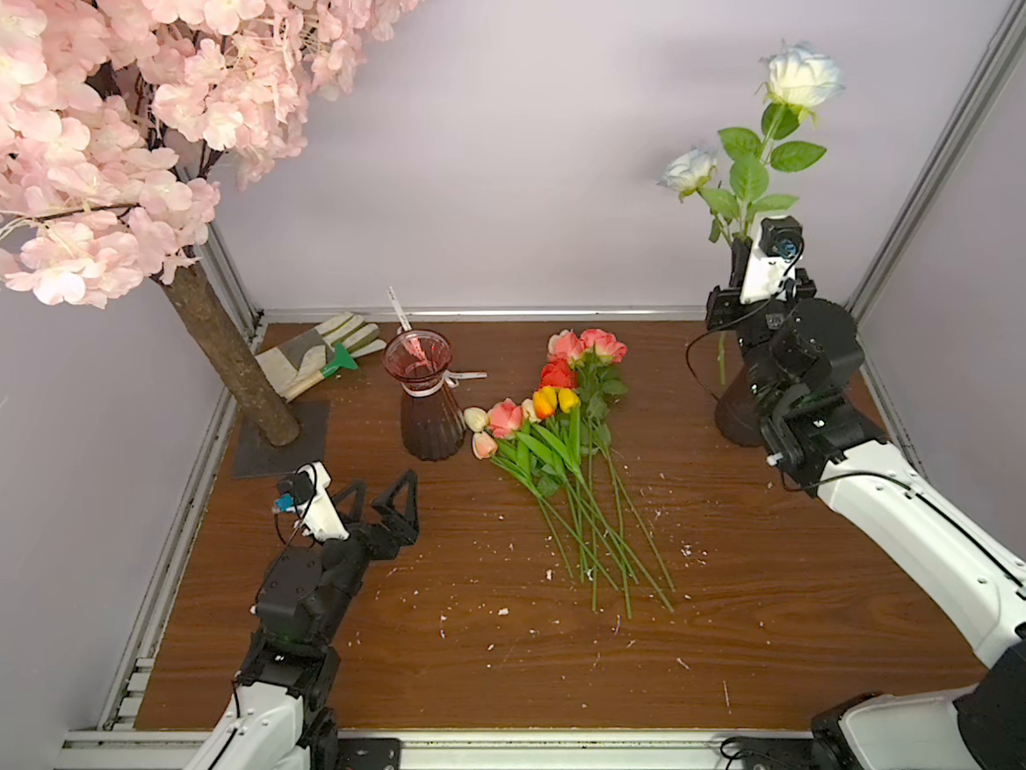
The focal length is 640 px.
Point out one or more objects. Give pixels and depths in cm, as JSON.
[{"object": "dark pink vase with ribbon", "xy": [433, 425], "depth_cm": 96.5}, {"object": "orange yellow tulip", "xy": [550, 402], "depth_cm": 105.1}, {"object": "beige gardening gloves", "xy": [283, 365], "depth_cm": 116.8}, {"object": "small green garden tool", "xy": [342, 359], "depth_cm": 112.8}, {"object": "dark tree base plate", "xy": [255, 458], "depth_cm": 104.4}, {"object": "red tulip", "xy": [560, 373], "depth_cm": 108.2}]
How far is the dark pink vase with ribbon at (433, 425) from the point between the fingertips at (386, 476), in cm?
16.8
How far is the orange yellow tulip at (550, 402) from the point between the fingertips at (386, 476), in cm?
33.8
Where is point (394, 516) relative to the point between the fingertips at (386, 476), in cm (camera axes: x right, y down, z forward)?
2.7, 2.9, -9.1
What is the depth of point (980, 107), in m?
0.91
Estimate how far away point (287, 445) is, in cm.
104.3
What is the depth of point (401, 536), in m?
0.73
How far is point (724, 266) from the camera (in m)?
0.87
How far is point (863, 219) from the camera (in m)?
1.09
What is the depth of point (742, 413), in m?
1.01
